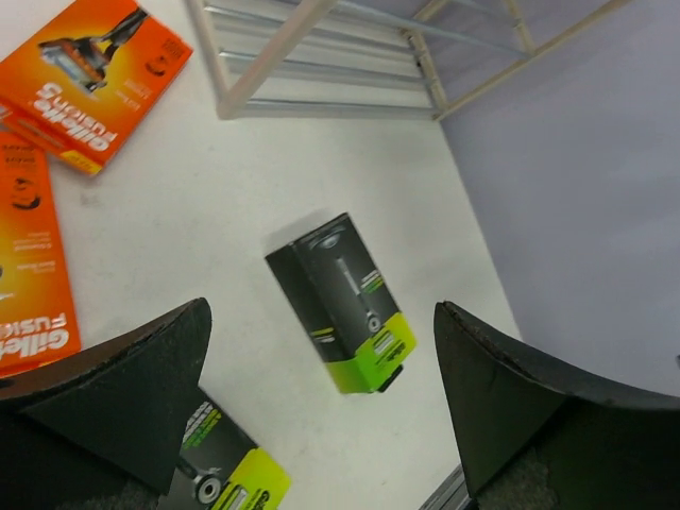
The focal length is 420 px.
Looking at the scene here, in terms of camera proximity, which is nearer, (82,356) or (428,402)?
(82,356)

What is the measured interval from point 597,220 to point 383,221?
37.9 cm

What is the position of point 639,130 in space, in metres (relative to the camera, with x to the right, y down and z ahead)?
(0.454, -0.195, 0.623)

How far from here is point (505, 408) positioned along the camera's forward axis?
87 mm

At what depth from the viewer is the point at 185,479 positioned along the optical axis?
12.03 inches

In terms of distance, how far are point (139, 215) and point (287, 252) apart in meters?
0.144

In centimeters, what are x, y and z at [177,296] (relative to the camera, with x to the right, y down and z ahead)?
(-15.0, 3.5, 39.2)

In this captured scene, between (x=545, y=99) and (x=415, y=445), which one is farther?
(x=545, y=99)

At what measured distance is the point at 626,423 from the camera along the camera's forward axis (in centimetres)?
5.1

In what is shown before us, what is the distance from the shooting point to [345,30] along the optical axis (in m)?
0.656

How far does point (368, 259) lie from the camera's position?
0.486 m

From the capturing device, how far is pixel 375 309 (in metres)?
0.474

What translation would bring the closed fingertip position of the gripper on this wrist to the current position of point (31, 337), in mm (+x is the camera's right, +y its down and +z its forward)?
(-213, 38, 144)

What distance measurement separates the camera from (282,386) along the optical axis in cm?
43.5

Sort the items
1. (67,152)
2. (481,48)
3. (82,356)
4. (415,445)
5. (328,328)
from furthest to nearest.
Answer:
(481,48) > (415,445) > (328,328) > (67,152) > (82,356)

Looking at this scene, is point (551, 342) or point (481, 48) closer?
point (481, 48)

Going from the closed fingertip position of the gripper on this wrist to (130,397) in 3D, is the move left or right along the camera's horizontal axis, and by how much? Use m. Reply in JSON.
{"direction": "left", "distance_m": 0.041}

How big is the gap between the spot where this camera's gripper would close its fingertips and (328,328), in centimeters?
29.6

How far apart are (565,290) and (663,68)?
37.2 cm

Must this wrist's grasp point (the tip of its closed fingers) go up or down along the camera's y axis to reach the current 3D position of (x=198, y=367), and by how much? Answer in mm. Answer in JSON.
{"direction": "down", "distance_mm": 18}

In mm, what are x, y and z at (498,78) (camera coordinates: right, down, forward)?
(261, -295, 673)

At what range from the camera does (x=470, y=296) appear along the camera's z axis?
0.697 meters

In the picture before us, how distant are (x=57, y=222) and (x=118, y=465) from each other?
0.987 feet

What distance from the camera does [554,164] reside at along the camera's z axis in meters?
0.717

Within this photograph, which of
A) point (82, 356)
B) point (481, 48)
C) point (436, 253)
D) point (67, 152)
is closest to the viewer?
point (82, 356)

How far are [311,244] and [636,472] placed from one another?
392 millimetres

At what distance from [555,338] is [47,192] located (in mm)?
819
